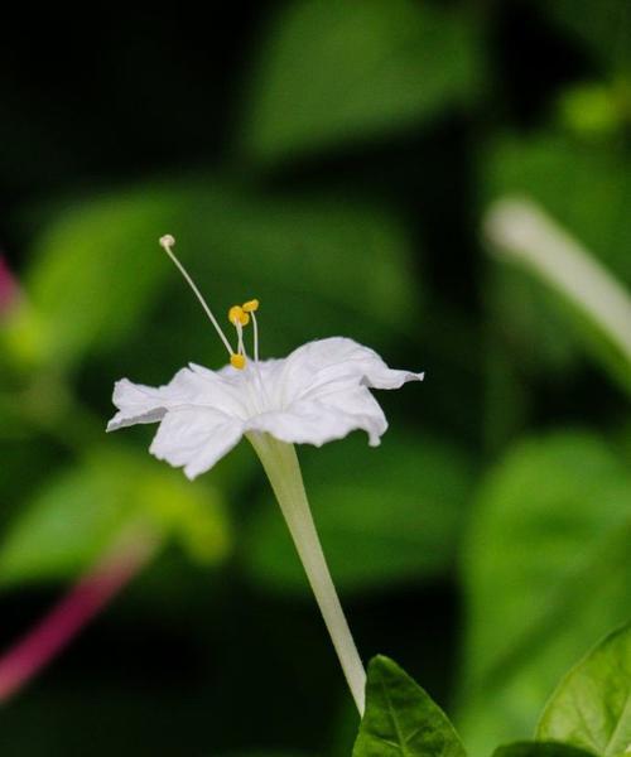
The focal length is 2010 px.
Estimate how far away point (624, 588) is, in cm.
29.0
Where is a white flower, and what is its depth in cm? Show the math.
Location: (270, 428)
Opposite edges: (160, 242), (361, 712)
Apparent size = sqrt((361 - 160)**2 + (712 - 242)**2) = 511 px
Actual size ~ 5.5 cm
Distance from the camera = focal length * actual size / apparent size = 2010 * 5.5 / 511 = 21.6 cm
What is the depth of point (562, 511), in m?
0.31
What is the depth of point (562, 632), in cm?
28.7
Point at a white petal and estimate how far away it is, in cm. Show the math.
Location: (336, 370)
Opposite edges: (282, 371), (422, 374)
Apparent size = sqrt((422 - 282)**2 + (374 - 371)**2) = 140 px
Actual size ~ 1.5 cm
Distance from the camera = focal length * actual size / apparent size = 2010 * 1.5 / 140 = 21.5 cm
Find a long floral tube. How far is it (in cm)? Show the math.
Location: (311, 553)
Opposite edges: (268, 434), (361, 714)
Apparent size = sqrt((361 - 268)**2 + (714 - 434)**2) = 295 px
Actual size ~ 3.1 cm
Distance from the camera = focal length * actual size / apparent size = 2010 * 3.1 / 295 = 21.1 cm
